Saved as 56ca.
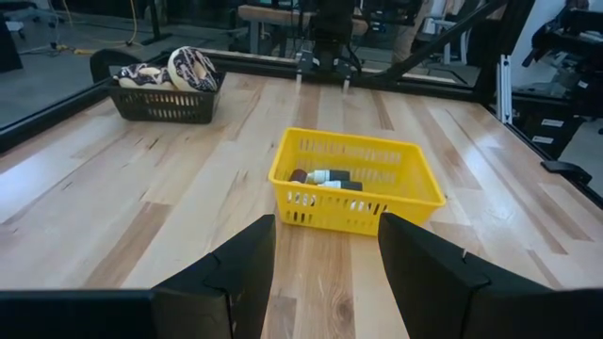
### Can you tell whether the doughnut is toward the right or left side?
left

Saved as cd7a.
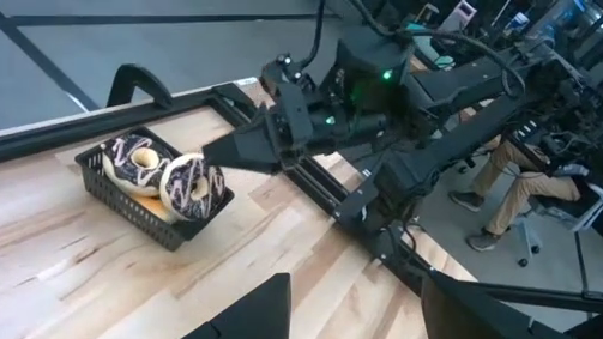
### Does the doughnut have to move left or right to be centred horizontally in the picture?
right

